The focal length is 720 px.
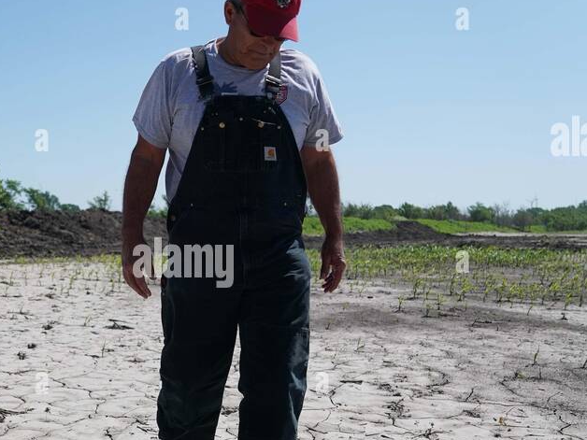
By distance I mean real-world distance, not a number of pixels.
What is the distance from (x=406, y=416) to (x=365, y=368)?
119cm

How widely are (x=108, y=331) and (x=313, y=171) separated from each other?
447cm

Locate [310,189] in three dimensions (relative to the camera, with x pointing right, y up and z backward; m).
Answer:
(0.06, 0.11, -2.77)

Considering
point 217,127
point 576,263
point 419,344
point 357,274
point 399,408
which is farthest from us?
point 576,263

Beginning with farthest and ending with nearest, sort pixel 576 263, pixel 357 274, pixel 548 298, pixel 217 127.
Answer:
pixel 576 263 → pixel 357 274 → pixel 548 298 → pixel 217 127

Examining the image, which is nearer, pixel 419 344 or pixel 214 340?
pixel 214 340

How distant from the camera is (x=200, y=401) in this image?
8.39ft

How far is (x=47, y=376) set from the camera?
474 centimetres

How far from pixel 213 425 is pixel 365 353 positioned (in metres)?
3.48

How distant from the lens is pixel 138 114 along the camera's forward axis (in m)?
2.57

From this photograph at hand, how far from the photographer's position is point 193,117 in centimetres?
250

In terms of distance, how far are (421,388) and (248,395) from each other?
104 inches

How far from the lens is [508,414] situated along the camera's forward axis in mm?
4362

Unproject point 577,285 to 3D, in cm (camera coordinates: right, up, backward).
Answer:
(411, -100, -1132)

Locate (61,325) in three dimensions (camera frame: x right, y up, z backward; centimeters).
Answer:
(-228, -103, -682)

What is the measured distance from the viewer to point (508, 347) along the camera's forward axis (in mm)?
6397

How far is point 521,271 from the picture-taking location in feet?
47.5

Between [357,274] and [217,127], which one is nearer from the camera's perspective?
[217,127]

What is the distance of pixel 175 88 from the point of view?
8.36ft

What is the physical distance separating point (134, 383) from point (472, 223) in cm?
3941

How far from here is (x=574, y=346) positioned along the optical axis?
649 cm

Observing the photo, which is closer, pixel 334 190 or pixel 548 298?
pixel 334 190

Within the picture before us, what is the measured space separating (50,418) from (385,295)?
688 centimetres
